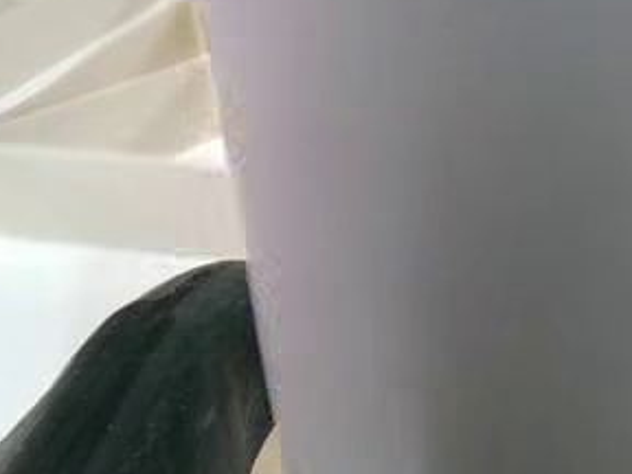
Query: Which is further off, pixel column 187, row 102 or pixel column 281, row 310?
Result: Pixel column 187, row 102.
Query: If I'm looking through this camera, how far away is pixel column 185, row 429?
Result: 7.0 cm.
Query: From this vantage point, how far off is pixel column 69, row 413?
Result: 6.9 cm.
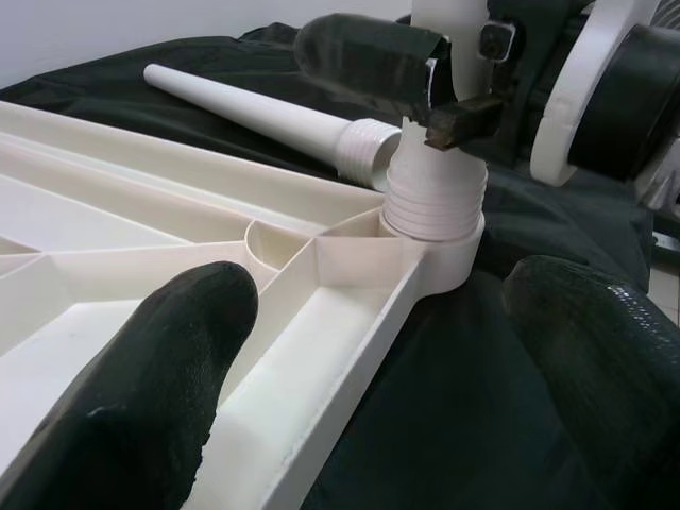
Query: Which is further off, pixel column 576, row 150 or pixel column 257, row 156?
Result: Pixel column 257, row 156.
Query: If I'm looking through this camera, how far away is pixel column 208, row 232?
Result: 24.0 cm.
Query: From this vantage point, how far off is pixel column 545, row 374?
Result: 8.5 cm.
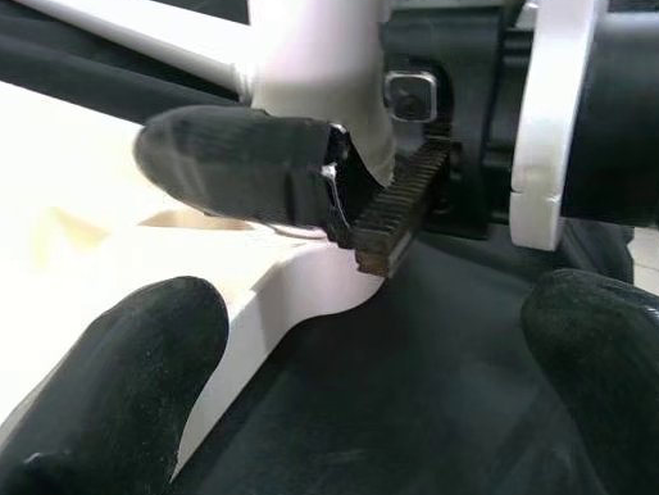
Query: Which is further off, pixel column 110, row 123 or pixel column 540, row 155?
Result: Pixel column 110, row 123.
Query: If I'm looking through this camera, how far away is pixel column 468, row 259?
Result: 20.5 cm.
Query: From this vantage point, how far off is pixel column 491, row 493?
Result: 13.3 cm.
